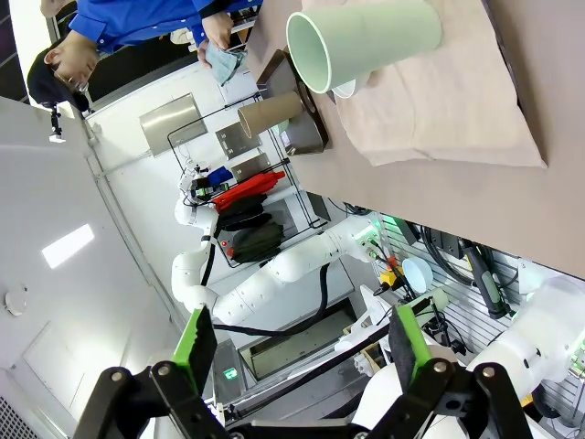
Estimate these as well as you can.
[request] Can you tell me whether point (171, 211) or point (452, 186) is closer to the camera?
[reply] point (452, 186)
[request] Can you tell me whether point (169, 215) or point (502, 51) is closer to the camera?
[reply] point (502, 51)
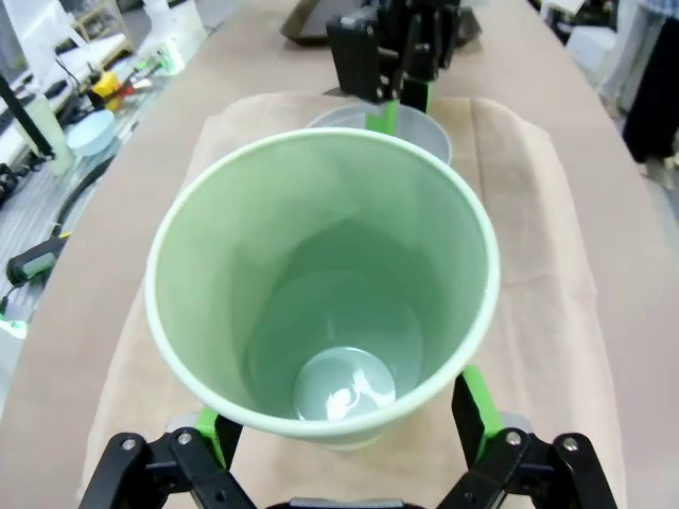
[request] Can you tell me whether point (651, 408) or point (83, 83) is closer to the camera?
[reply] point (651, 408)
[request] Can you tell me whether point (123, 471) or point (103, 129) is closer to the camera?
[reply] point (123, 471)
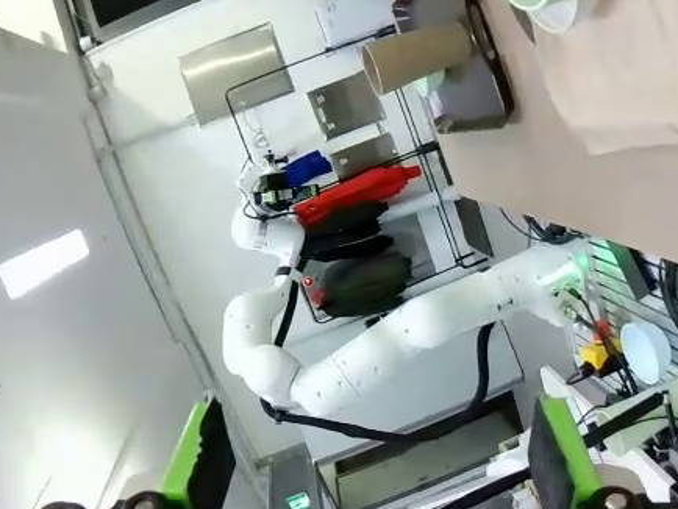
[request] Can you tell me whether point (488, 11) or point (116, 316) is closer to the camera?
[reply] point (488, 11)
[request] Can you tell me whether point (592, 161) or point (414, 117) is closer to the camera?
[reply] point (592, 161)
